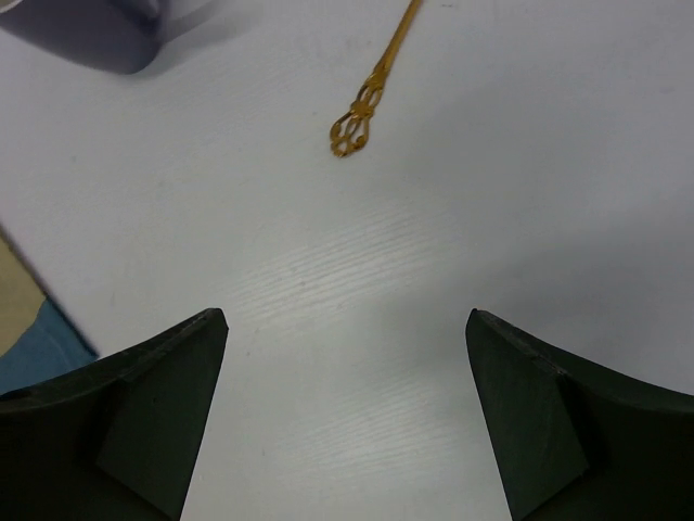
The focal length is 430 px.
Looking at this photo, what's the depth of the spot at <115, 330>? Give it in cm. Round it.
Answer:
32 cm.
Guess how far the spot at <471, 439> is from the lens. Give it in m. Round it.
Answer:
0.26 m.
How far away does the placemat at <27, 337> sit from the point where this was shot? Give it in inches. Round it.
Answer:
13 in.
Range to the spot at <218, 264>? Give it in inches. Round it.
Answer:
12 in.
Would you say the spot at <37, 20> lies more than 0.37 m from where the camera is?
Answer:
No.
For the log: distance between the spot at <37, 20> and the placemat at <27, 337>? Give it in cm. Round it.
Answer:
23 cm.
